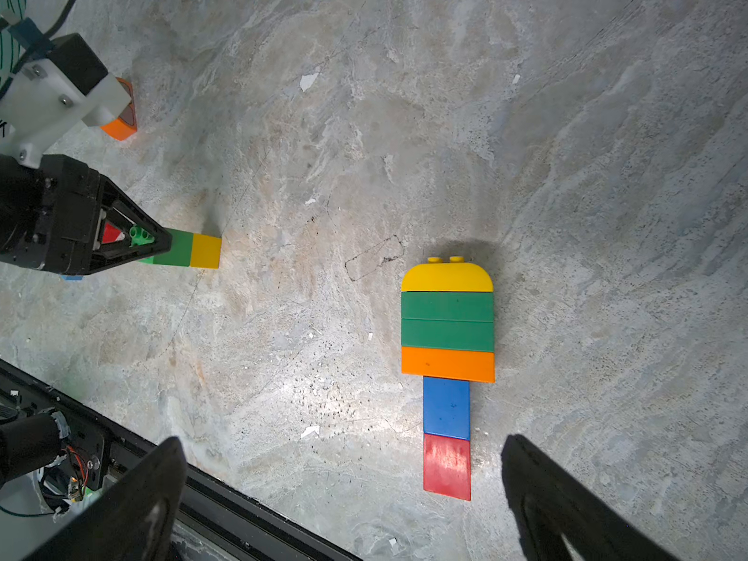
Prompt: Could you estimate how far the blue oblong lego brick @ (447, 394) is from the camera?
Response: around 9.0 inches

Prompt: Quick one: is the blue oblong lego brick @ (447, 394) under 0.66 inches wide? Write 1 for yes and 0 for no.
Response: 0

